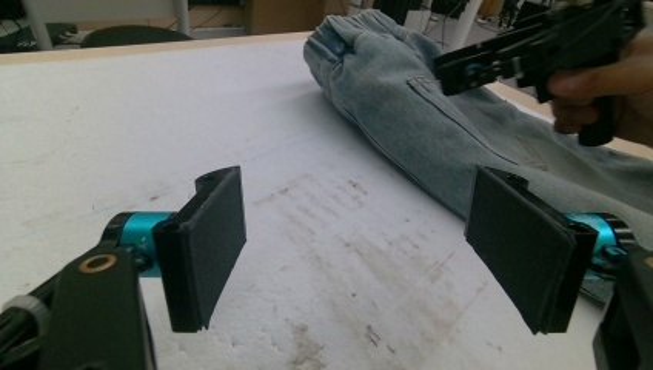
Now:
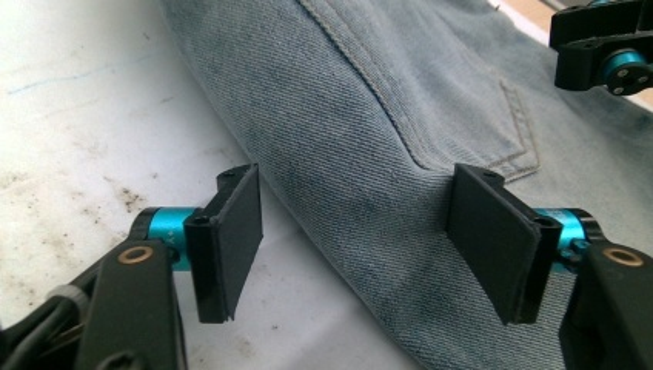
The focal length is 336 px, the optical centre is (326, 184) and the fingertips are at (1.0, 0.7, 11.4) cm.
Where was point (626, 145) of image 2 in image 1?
[602, 168]
